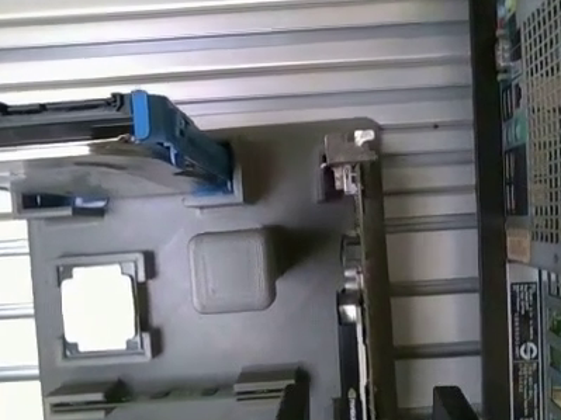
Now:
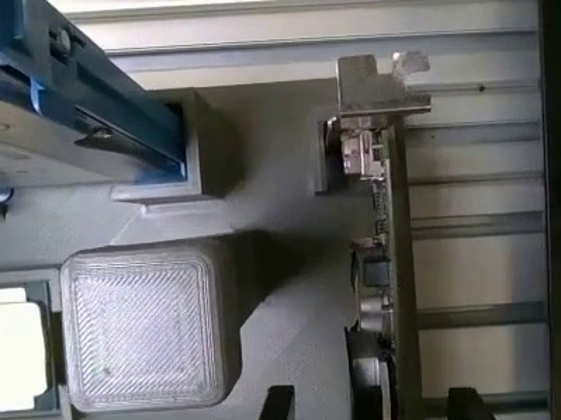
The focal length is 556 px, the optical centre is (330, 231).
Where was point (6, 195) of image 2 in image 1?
[104, 202]
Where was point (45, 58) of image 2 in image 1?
[179, 137]
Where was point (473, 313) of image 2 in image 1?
[430, 285]
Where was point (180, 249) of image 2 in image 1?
[247, 233]
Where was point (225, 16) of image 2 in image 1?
[255, 76]
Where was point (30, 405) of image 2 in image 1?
[123, 346]
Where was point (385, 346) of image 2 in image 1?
[360, 298]
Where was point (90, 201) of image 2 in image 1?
[162, 206]
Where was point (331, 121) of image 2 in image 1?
[327, 154]
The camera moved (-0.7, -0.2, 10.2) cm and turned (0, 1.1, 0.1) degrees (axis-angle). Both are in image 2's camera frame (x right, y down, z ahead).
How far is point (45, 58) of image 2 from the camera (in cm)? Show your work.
Same point in image 1: (179, 137)
Lens distortion: small
Without the rotation = (179, 137) rotated by (0, -1.1, -0.1) degrees = (167, 137)
Shift in x = 167 − 45 = 122 px
Pixels from centre = 167 − 330 = -163 px
Depth = (focal length × move right − pixels from centre × move ahead) ÷ shift = (556 × (-0.7) − (-163) × 10.2) ÷ 122 = (-389.2 − (-1662.6)) ÷ 122 = 1273.4 ÷ 122 = 10.4 cm
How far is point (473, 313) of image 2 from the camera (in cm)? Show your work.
Same point in image 1: (430, 285)
Lens distortion: small
Without the rotation = (430, 285) rotated by (0, -1.1, -0.1) degrees = (419, 285)
Shift in x = 419 − 473 = -54 px
Pixels from centre = 419 − 330 = 89 px
Depth = (focal length × move right − pixels from centre × move ahead) ÷ shift = (556 × (-0.7) − 89 × 10.2) ÷ (-54) = (-389.2 − 907.8) ÷ (-54) = -1297 ÷ (-54) = 24.0 cm
